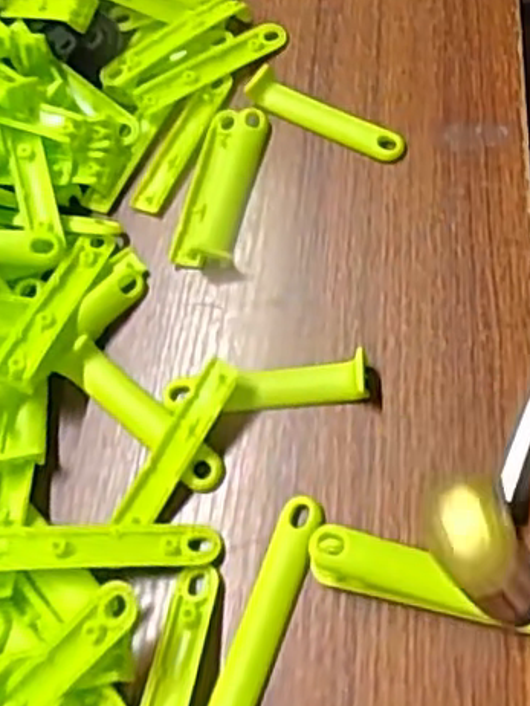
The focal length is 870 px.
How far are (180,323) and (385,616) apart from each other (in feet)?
0.433

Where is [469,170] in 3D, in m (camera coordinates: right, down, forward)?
(0.084, -0.074, 0.345)

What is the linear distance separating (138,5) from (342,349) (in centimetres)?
19.9

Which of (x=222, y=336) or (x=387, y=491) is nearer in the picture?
(x=387, y=491)

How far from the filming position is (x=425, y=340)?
1.057ft

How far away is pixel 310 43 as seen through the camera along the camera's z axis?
1.273 ft

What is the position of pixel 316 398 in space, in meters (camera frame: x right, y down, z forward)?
(0.019, 0.015, 0.323)

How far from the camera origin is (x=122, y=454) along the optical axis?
0.337 metres

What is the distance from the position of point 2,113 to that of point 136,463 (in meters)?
0.156

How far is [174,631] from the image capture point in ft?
0.988

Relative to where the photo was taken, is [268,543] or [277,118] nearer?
[268,543]

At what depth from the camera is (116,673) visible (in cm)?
28.8

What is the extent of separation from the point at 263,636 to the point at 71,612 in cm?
6.2

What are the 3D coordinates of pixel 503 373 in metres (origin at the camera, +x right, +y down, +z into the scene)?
(0.085, 0.007, 0.311)

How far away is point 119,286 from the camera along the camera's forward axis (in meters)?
0.356

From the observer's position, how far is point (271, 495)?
0.316 meters

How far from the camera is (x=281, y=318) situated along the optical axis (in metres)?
0.339

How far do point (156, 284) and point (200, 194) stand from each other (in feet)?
0.139

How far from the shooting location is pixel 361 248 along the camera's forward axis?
0.344 metres

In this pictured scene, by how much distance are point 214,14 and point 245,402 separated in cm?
18.9
